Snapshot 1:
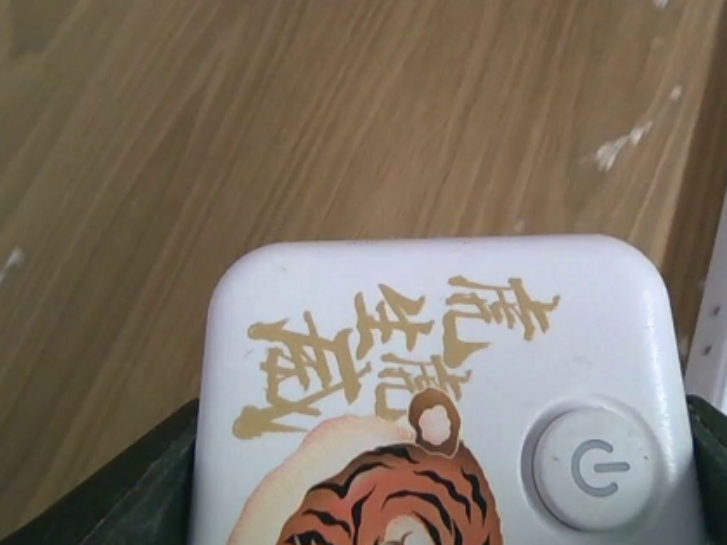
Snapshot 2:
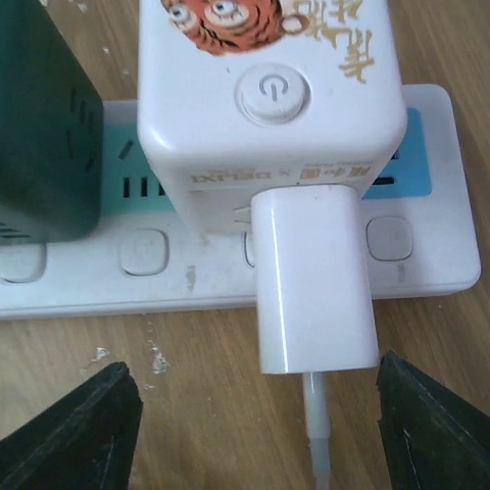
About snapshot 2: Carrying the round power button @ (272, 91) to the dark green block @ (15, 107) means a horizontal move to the left in the frame.
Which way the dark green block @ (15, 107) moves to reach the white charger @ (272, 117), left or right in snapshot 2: right.
